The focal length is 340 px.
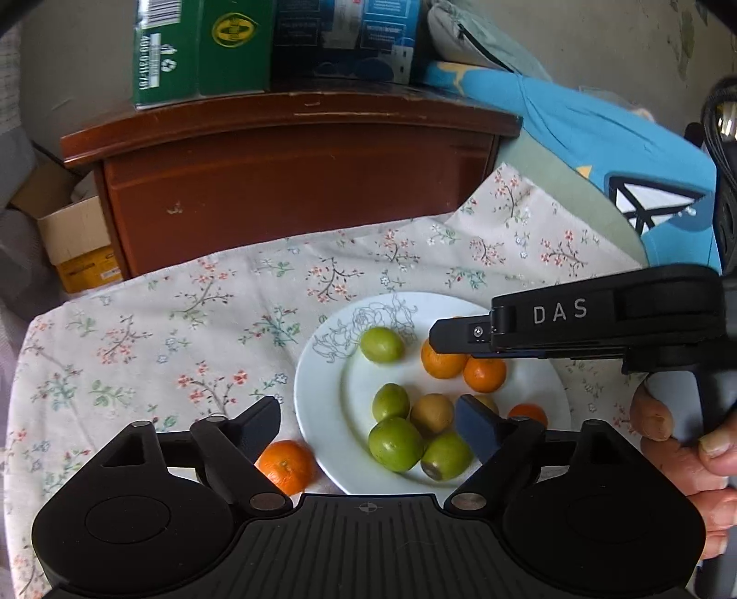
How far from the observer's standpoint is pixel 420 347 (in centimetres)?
27.3

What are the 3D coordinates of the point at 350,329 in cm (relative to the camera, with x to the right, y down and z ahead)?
(-1.5, 0.8, 26.8)

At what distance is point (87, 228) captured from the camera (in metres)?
0.32

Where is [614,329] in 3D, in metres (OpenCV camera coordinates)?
(0.072, 0.003, 0.082)

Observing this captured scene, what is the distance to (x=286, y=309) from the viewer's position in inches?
11.45

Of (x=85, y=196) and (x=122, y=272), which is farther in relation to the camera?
(x=85, y=196)

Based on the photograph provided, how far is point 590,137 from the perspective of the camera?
0.28 m

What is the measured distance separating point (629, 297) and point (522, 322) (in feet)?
0.13

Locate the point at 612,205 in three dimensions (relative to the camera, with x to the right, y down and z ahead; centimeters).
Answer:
(25.2, -11.8, 27.8)

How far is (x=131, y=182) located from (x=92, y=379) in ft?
0.56

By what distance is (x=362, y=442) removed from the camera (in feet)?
0.67

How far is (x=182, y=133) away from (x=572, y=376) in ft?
1.28

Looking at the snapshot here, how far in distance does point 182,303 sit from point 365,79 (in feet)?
1.40

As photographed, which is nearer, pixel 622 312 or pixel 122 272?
pixel 622 312

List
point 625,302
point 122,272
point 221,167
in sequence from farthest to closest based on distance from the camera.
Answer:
point 122,272, point 221,167, point 625,302

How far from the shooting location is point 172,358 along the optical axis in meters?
0.24

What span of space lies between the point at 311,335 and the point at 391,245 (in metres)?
0.16

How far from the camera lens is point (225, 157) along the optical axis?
25.8 cm

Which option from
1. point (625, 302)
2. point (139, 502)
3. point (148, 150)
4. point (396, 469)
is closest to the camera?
point (139, 502)

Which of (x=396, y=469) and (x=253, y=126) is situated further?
(x=253, y=126)

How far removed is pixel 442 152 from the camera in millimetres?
357

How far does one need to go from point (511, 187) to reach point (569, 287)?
0.32 metres

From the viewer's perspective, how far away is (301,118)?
0.828ft
